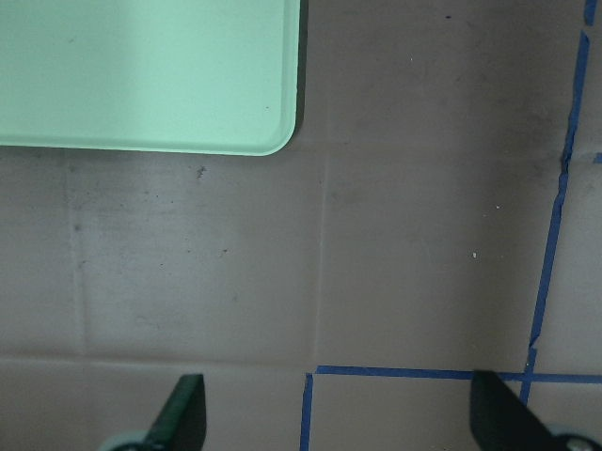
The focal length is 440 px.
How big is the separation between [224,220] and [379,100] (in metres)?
0.187

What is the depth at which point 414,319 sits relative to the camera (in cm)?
45.3

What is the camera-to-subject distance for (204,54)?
0.395 m

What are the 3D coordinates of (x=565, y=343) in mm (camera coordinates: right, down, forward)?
(278, 123, 459)

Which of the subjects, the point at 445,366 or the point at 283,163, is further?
the point at 445,366

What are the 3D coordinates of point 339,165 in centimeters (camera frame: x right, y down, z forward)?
(3.5, -5.9, 41.8)

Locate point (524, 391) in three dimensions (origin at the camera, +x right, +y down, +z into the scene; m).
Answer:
(0.241, 0.178, 0.471)

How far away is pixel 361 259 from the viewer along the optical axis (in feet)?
1.441

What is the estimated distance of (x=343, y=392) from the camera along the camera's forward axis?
472 millimetres

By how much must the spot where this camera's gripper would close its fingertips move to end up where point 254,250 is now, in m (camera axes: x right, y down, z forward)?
(-0.060, -0.034, 0.276)

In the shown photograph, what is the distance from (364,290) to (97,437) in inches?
13.32

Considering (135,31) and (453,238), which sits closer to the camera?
(135,31)

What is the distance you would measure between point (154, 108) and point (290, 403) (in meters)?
0.334

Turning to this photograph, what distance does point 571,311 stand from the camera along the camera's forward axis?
451 mm

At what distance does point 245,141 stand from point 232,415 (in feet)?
0.972

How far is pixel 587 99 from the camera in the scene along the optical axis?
403mm

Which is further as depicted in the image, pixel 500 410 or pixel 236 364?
pixel 236 364

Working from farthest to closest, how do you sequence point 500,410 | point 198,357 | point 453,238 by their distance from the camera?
point 198,357 > point 453,238 > point 500,410

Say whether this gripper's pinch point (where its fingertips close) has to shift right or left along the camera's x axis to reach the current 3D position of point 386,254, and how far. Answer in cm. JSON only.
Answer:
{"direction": "right", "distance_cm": 7.2}

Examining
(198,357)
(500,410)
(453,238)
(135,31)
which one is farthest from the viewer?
(198,357)

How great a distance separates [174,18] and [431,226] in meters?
0.307

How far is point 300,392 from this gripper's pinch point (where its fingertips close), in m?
0.334

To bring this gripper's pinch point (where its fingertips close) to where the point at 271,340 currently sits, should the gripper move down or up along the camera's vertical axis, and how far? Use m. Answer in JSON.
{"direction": "down", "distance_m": 0.062}

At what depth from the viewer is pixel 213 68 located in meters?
0.397

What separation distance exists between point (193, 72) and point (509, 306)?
0.388 metres

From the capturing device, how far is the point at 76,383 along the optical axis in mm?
468

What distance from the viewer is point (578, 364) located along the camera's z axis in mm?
464
